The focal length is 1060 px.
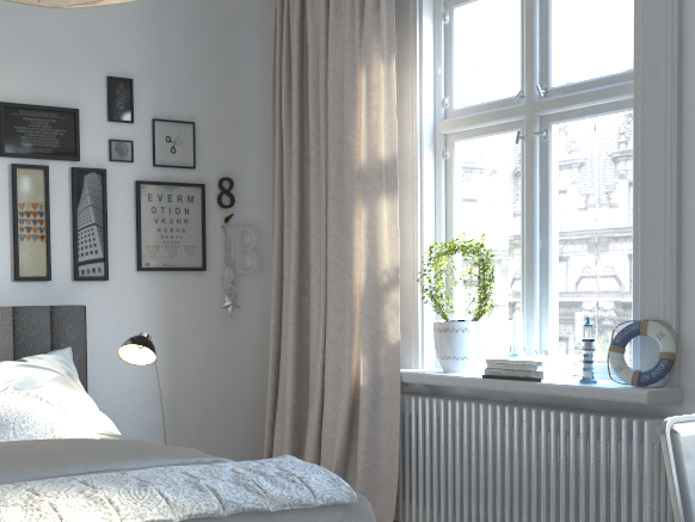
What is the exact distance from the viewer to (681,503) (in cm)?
231

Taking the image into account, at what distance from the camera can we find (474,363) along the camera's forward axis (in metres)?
4.32

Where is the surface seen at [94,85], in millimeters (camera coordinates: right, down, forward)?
(-1136, -789, 4760)

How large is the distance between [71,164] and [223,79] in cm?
93

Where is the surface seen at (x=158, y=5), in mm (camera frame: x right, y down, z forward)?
(-882, -1184, 4977)

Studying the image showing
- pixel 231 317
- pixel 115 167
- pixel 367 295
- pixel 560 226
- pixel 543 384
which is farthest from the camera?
pixel 231 317

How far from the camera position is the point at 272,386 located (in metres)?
4.92

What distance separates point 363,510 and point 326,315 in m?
1.85

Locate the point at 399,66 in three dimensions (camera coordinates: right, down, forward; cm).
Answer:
(22, -83, 469)

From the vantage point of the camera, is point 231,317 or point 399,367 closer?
point 399,367

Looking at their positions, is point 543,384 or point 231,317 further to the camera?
point 231,317

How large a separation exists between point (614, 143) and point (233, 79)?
2.01 metres

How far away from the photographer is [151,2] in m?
4.95

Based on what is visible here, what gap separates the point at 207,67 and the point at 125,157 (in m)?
0.64

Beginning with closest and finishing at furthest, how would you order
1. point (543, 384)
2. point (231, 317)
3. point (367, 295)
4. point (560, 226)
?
1. point (543, 384)
2. point (560, 226)
3. point (367, 295)
4. point (231, 317)

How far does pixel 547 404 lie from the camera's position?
13.2 ft

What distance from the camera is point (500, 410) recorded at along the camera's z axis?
4029 millimetres

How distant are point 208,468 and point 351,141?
2.04 metres

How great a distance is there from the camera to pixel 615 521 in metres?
3.61

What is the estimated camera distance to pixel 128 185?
15.9 ft

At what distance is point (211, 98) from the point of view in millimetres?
5142

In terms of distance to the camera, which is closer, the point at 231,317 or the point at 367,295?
the point at 367,295

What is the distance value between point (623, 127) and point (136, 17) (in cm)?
226
